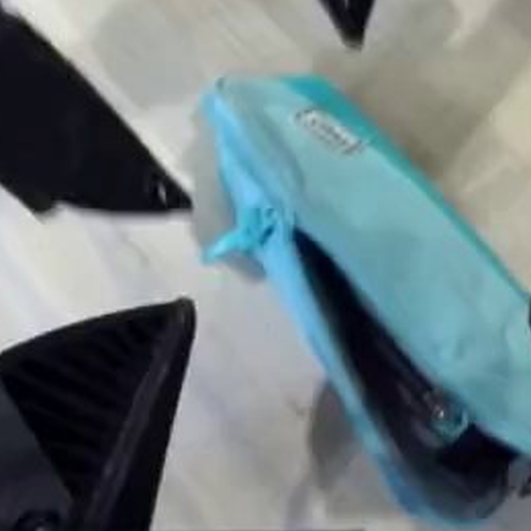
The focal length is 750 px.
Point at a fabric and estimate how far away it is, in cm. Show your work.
Pixel: (325, 184)
Edge pixels: (218, 82), (492, 436)
Apparent size = √((492 - 218)² + (436 - 82)²) = 448 px
Actual size ≈ 19.6 cm
Depth = focal length · actual size / apparent size = 750 · 19.6 / 448 = 32.8 cm
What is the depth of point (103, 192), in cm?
25.8
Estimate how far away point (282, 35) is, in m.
0.407
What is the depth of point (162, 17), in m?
0.423
